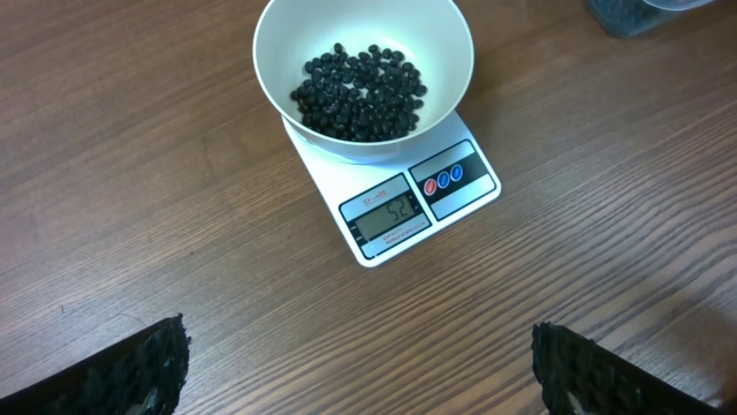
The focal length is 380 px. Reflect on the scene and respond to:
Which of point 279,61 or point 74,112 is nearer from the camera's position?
point 279,61

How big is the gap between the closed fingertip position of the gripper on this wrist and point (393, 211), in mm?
240

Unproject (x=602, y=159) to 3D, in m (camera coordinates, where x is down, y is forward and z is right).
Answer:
(-0.050, 0.378, 0.238)

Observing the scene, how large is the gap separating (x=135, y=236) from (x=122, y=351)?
1.013 ft

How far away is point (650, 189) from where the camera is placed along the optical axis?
0.372 meters

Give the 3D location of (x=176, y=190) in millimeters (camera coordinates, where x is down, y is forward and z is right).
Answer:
(-17, 348, -181)

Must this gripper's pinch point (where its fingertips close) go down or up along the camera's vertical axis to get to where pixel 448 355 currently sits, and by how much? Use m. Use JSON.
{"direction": "down", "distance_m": 0.093}

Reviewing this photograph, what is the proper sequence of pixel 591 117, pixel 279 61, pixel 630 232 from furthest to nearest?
pixel 591 117
pixel 630 232
pixel 279 61

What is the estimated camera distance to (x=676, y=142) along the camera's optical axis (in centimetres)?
38.8

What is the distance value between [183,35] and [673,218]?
21.06 inches

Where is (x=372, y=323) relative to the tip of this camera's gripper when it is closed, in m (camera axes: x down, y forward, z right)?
(0.066, 0.230, 0.003)

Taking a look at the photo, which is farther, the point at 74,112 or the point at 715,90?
the point at 715,90

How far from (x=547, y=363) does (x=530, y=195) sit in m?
0.296

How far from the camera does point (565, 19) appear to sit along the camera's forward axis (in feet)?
1.390

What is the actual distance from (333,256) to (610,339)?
260mm

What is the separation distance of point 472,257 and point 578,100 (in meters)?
0.211

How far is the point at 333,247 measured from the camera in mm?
341

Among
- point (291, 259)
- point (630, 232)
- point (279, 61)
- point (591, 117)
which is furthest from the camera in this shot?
point (591, 117)

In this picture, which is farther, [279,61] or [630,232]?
[630,232]

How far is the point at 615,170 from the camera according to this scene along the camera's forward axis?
14.79 inches

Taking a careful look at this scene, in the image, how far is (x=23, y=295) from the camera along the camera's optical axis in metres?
0.318

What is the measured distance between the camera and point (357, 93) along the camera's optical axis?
1.103 feet

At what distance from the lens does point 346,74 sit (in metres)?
0.341

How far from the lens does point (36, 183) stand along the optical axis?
34.4 cm

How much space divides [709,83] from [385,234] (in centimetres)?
40.5

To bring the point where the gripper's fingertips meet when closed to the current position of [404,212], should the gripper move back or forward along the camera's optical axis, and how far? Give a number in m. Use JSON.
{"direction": "forward", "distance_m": 0.238}

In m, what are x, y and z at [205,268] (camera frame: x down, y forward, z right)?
(0.053, 0.331, -0.146)
